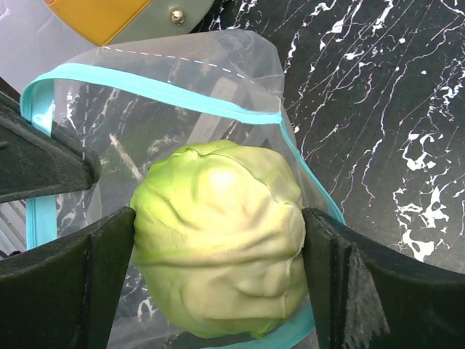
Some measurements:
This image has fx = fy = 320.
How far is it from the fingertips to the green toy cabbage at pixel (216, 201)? 2.8 cm
